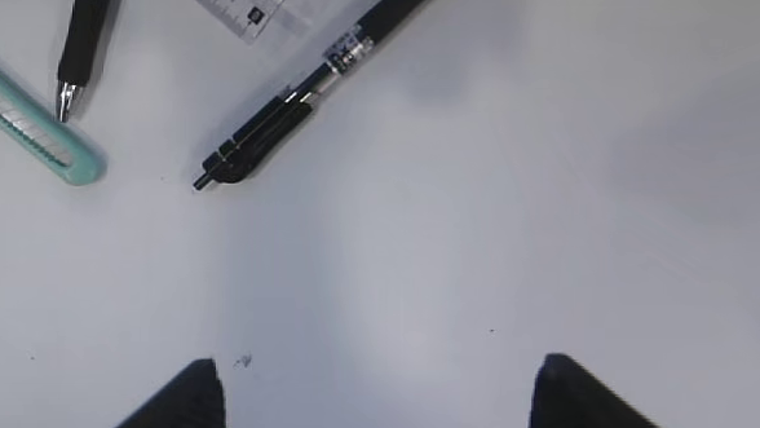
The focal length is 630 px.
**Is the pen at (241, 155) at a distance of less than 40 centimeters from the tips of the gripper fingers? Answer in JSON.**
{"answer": true}

